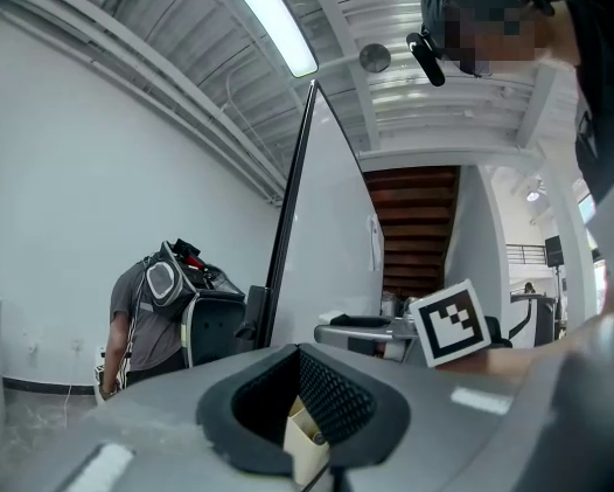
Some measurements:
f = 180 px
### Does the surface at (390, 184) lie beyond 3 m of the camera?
no

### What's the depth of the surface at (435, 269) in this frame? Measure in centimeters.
approx. 251.8 cm

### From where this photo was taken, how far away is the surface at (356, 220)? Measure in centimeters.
approx. 63.4 cm

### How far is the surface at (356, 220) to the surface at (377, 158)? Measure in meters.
approx. 1.412 m

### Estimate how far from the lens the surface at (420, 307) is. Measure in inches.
approx. 5.9 in

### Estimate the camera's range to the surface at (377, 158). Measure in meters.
approx. 1.661 m

